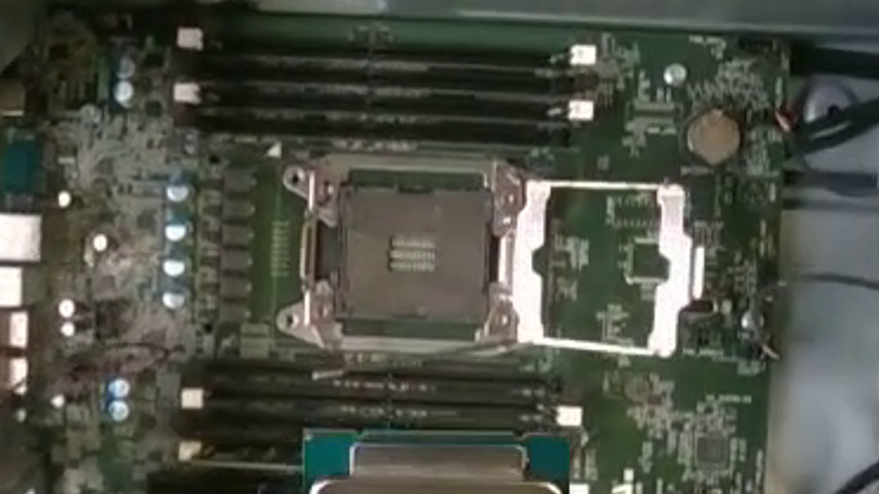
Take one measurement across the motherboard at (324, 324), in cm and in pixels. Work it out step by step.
True size ~ 29.0 cm
Edge pixels: (32, 311), (771, 344)
Size in pixels = sqrt((771 - 32)**2 + (344 - 311)**2) = 740 px
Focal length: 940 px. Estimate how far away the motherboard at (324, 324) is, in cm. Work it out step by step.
Distance from the camera = focal length * true size / size in pixels = 940 * 29.0 / 740 = 36.8 cm
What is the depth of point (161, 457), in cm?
37.2
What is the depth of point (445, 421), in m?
0.367
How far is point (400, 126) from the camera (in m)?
0.364
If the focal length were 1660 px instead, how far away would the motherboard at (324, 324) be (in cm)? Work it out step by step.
Distance from the camera = focal length * true size / size in pixels = 1660 * 29.0 / 740 = 65.1 cm
